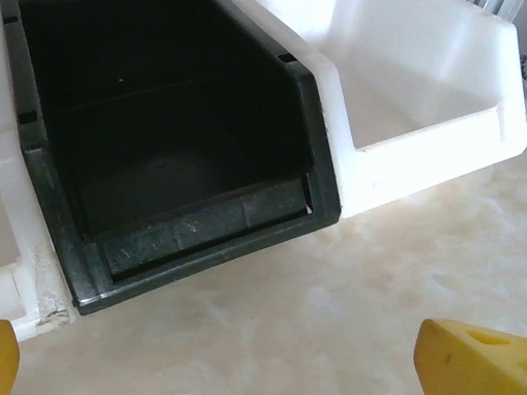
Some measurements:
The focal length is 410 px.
the white bin located at 414,68 left/right from fingers ... 5.1 inches right
left or right from the jaws to the black bin located at 175,144 ... left
end effector to the black bin located at 175,144 axial ... 6.9 inches
lens-to-white bin located at 414,68 distance ... 10.4 inches
Image vertical correction to aim the fingers at the white bin located at 414,68 ... up
